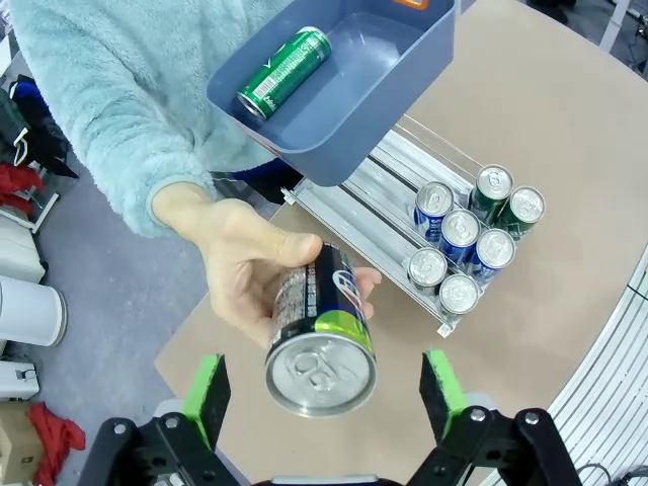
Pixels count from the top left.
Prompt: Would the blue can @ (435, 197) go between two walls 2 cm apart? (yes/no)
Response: no

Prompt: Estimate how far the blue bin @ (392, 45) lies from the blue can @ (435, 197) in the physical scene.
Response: I'd say 21.6 cm.

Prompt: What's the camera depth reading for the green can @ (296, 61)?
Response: I'd estimate 41.4 cm.

